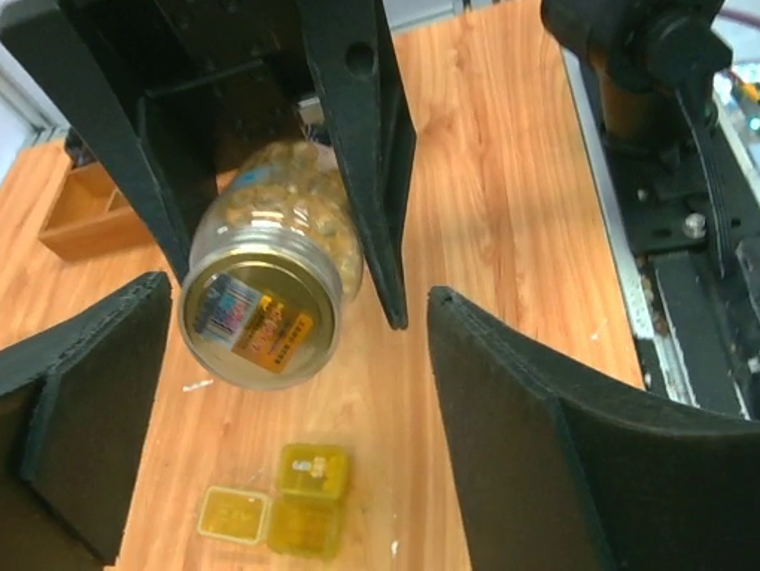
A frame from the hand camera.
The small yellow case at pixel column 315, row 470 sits 22 cm from the gripper's fingertips.
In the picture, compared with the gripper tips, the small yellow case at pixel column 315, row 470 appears lower.
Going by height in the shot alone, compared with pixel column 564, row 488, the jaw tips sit higher.
